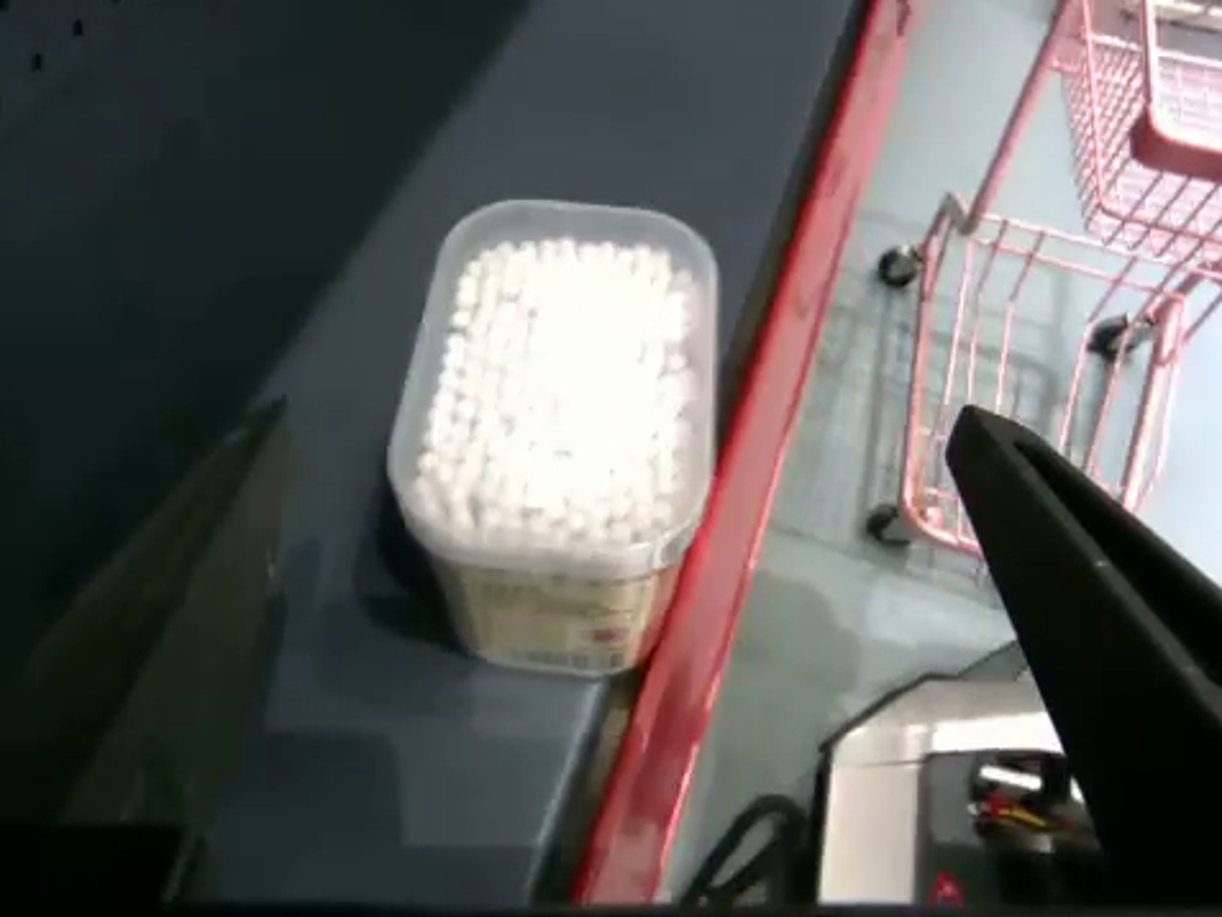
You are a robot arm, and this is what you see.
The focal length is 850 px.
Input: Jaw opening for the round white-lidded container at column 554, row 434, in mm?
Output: Approx. 63 mm.
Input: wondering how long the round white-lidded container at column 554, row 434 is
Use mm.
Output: Approx. 111 mm.
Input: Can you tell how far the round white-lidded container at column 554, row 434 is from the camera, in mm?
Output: Approx. 166 mm.
